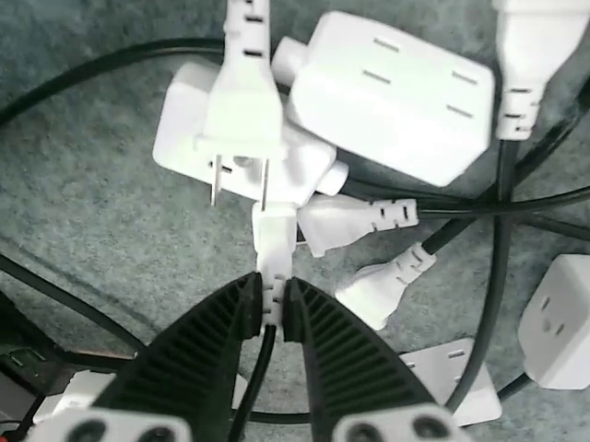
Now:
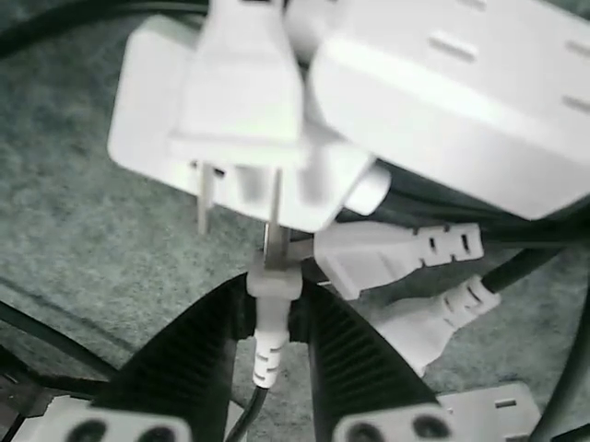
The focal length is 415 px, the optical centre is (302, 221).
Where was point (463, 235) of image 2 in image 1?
[404, 206]
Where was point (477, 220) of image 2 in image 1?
[414, 197]
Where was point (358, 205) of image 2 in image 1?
[327, 189]
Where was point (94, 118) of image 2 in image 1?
[134, 126]
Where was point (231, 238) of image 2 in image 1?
[235, 220]
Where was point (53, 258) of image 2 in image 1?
[89, 240]
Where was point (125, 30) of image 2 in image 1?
[163, 63]
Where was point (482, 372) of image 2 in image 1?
[436, 331]
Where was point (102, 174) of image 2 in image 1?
[137, 169]
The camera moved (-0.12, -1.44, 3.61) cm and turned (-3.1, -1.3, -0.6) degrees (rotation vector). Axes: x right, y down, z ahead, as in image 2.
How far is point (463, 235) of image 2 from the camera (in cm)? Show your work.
Same point in image 1: (404, 206)
Lens distortion: small
With the camera's turn undone = (404, 206) rotated by (3.1, 1.3, 0.6) degrees = (415, 184)
Parallax in y = 184 - 235 = -51 px
Pixels from centre = 184 - 221 = -37 px
Depth = (focal length * move down - pixels from centre * move ahead) / parallax = (415 * (-1.44) - (-37) * 3.61) / (-51) = (-597.6 - (-133.57)) / (-51) = -464.03 / (-51) = 9.1 cm
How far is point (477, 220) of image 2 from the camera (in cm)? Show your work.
Same point in image 1: (414, 197)
Lens distortion: small
With the camera's turn undone = (414, 197) rotated by (3.1, 1.3, 0.6) degrees = (425, 175)
Parallax in x = 425 - 477 = -52 px
Pixels from centre = 425 - 302 = 123 px
Depth = (focal length * move right - pixels from centre * move ahead) / parallax = (415 * (-0.12) - 123 * 3.61) / (-52) = (-49.8 - 444.03) / (-52) = -493.83 / (-52) = 9.5 cm
